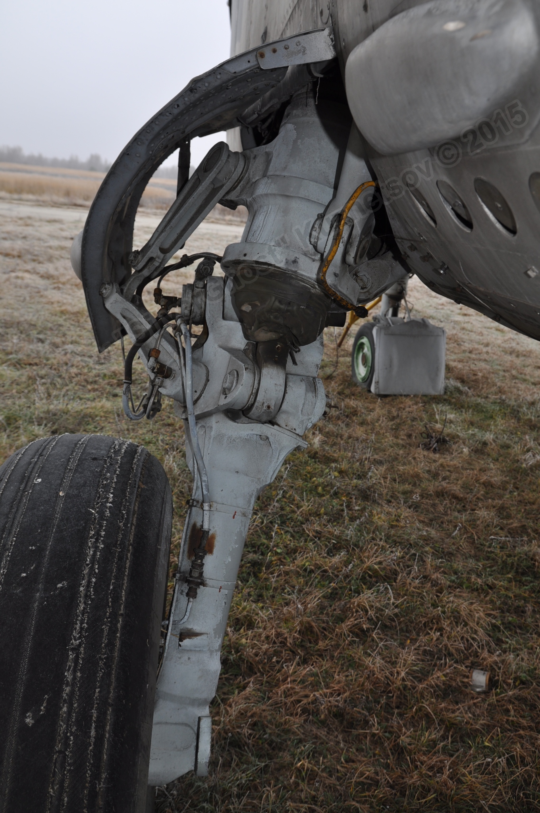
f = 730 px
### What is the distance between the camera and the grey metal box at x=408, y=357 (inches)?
191.9 in

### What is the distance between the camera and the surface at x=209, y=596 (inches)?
76.9 in

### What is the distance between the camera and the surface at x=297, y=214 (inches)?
72.5 in

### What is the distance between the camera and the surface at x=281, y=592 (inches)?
111.2 in

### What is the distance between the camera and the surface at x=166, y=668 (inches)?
73.8 in

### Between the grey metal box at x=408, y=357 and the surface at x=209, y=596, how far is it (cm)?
323.0 cm

